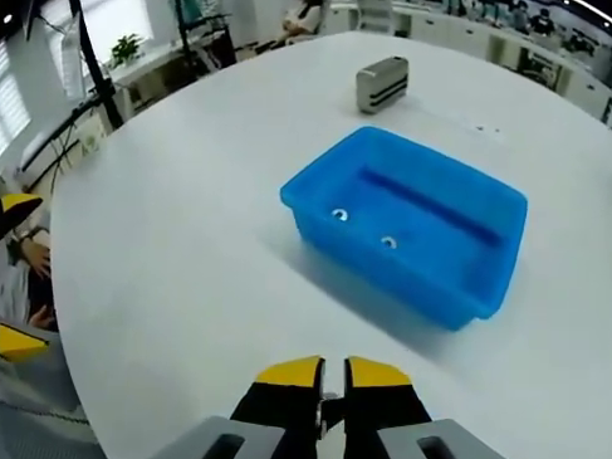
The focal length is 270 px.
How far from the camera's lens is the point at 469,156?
0.905 ft

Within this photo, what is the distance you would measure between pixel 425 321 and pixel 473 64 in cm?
76.2

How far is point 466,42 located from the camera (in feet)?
5.217

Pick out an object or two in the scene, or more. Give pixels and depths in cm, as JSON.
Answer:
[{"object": "small grey box", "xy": [381, 83], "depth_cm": 32.5}, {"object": "blue container", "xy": [416, 286], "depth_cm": 15.1}, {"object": "white table", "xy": [179, 234], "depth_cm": 25.3}]

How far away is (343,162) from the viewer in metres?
0.235

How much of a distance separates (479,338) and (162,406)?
24.3 centimetres

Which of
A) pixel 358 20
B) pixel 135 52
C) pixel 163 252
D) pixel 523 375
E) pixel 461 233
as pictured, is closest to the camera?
pixel 523 375

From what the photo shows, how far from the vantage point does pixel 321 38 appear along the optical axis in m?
0.777

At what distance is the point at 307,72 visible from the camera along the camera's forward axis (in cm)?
51.1

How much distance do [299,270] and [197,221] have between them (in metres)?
0.126

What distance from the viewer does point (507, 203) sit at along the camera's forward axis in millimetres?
173

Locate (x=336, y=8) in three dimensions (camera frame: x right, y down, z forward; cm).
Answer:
(26.5, -248.4, 220.3)

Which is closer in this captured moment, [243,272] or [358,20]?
[243,272]

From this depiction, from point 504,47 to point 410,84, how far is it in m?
2.985

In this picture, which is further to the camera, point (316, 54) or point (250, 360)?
point (316, 54)

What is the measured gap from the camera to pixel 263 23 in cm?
321.0

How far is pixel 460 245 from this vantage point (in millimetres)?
200

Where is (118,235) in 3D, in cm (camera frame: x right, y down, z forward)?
(-23.1, 0.7, 26.8)
